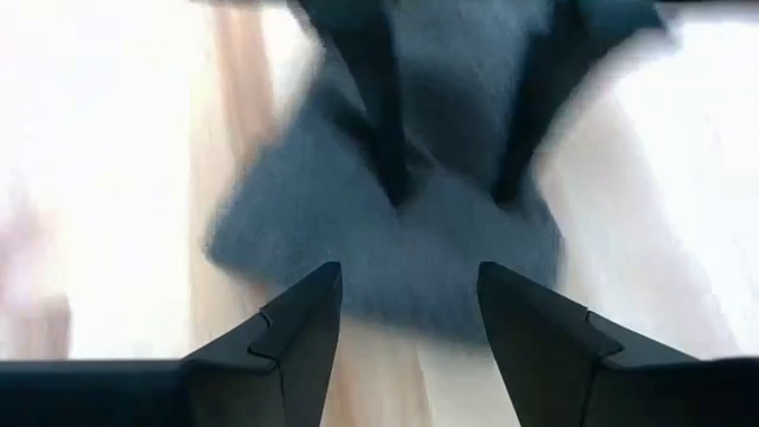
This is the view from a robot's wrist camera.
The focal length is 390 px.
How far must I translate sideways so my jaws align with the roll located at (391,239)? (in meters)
0.005 meters left.
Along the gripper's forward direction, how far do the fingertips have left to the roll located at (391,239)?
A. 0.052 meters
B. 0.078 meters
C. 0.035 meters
A.
